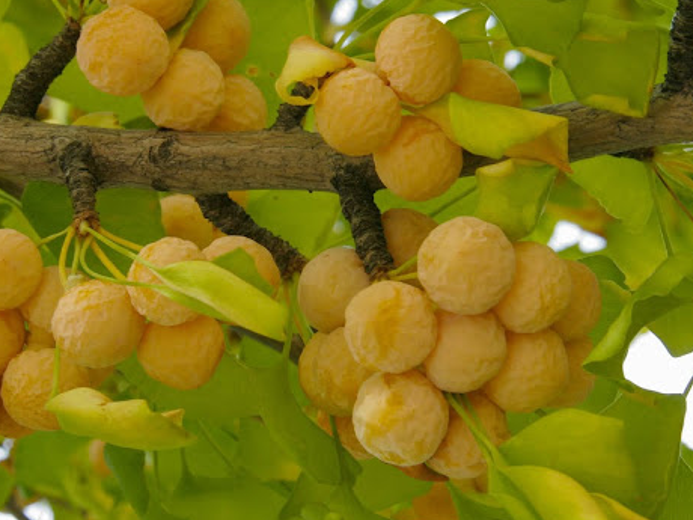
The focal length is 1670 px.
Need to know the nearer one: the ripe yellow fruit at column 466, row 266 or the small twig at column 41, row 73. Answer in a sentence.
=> The ripe yellow fruit sits closer.
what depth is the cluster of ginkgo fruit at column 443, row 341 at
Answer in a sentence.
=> Its depth is about 16.5 in.
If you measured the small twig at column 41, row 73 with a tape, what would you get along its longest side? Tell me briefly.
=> Best guess, 1.4 in.
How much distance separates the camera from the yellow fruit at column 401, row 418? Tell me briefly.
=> 16.3 in, roughly.
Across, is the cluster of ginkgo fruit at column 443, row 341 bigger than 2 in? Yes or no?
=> yes
